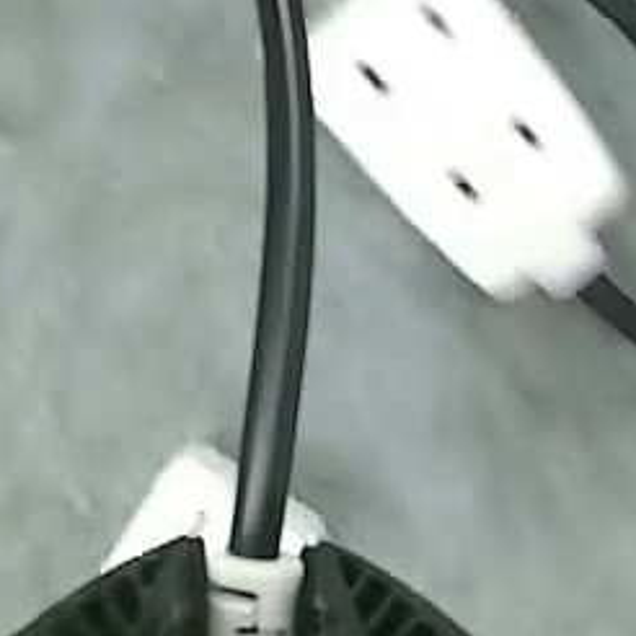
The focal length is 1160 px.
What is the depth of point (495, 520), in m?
0.209
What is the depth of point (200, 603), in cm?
11.8
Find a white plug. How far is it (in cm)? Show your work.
Location: (438, 91)
Edge pixels: (393, 203), (550, 64)
Size in the image = √((550 − 393)² + (203 − 64)²) = 210 px
True size ≈ 3.1 cm
Distance = focal length × true size / size in the image = 1160 × 3.1 / 210 = 17.1 cm
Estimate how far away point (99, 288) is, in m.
0.196
